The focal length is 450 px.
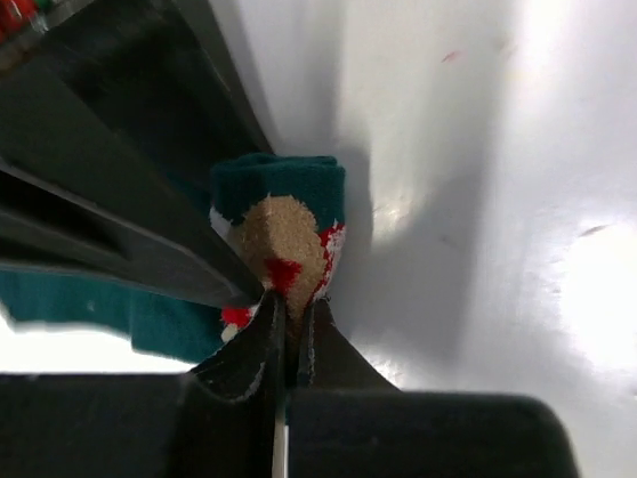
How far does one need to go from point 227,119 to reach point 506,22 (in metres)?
0.08

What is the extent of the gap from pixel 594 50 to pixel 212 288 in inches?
4.70

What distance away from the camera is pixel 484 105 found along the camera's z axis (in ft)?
0.43

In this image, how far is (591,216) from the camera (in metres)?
0.12

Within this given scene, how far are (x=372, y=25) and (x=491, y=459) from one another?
0.14 metres

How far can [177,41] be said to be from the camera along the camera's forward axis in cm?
11.8

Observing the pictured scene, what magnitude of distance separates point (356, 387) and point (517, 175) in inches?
3.44

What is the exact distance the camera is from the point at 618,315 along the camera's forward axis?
0.410 ft

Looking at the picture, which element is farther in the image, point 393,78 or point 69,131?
point 393,78

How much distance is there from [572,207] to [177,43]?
0.12m

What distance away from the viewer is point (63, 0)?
0.293ft

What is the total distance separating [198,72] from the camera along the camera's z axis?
123 millimetres

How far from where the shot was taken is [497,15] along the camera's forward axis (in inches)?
4.94

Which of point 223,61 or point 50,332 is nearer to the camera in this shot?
point 223,61

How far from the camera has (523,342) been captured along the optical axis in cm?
13.6

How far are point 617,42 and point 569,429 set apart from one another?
0.366 ft

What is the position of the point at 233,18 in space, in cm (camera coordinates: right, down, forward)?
(-3.0, -7.7, 15.7)

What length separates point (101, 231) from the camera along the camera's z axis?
0.11m

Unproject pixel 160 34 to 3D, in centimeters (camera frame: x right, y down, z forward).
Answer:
(-4.1, -5.3, 11.6)

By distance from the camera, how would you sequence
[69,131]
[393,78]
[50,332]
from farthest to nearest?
1. [50,332]
2. [393,78]
3. [69,131]

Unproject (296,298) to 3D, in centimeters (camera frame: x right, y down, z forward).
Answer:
(-0.6, 1.7, 12.9)

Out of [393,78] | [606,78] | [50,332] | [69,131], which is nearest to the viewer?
[69,131]

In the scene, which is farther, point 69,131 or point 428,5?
point 428,5
